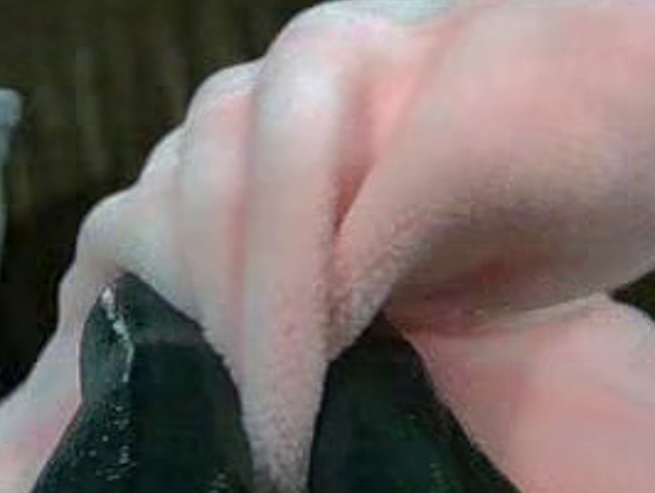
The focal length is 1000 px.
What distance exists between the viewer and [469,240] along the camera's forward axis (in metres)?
0.084

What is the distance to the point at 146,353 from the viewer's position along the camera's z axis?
7.4 cm

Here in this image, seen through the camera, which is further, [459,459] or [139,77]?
[139,77]

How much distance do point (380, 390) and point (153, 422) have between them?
0.017m

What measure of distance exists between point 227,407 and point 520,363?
0.039 m

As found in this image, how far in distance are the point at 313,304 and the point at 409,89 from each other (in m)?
0.022

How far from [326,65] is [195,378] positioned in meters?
0.030

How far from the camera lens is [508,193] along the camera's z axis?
0.082 metres

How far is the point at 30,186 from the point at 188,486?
611 mm

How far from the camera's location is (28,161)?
0.639 m

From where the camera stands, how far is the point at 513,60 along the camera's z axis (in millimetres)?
84

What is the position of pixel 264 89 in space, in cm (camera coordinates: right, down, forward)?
(-0.6, -1.4, 8.7)

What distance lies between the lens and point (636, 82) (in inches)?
3.24

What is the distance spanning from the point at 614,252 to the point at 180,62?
0.555m

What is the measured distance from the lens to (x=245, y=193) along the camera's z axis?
8.3 cm

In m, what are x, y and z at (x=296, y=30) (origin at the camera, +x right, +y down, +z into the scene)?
(-0.003, -0.019, 0.091)

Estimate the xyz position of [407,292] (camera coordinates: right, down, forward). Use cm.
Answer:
(0.6, 0.4, 8.5)

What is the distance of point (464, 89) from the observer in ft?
0.275

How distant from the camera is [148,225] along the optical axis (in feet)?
0.297
